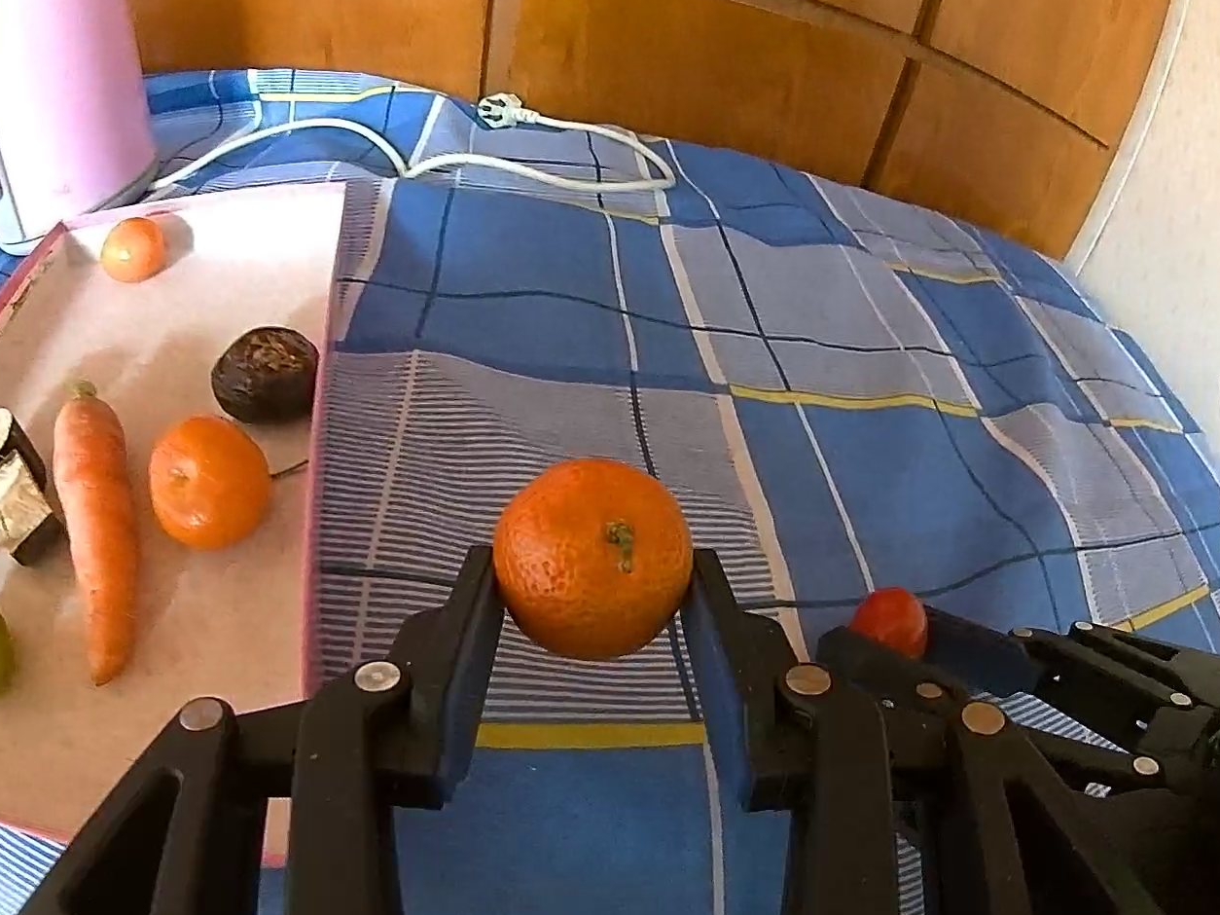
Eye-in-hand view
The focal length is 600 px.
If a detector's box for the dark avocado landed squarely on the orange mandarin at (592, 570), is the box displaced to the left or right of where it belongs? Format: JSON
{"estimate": "right"}
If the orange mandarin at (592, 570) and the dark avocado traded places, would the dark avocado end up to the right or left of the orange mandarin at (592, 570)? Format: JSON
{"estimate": "right"}
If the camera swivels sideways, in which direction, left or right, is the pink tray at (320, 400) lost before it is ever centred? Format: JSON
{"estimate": "right"}
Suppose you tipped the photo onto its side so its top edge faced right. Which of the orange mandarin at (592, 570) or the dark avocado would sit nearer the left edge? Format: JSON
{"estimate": "the orange mandarin"}
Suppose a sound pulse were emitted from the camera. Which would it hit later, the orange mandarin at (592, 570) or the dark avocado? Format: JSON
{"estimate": "the dark avocado"}
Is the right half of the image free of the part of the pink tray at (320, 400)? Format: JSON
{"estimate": "yes"}
